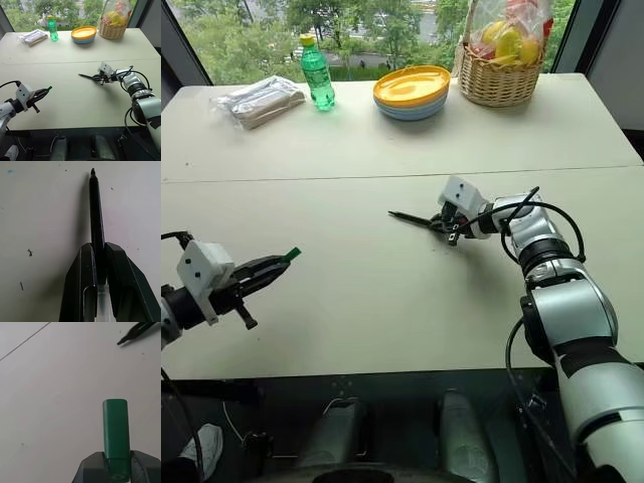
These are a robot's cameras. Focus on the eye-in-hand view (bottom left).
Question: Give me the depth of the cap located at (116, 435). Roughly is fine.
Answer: 10 centimetres

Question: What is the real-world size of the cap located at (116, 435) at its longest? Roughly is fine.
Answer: 3 centimetres

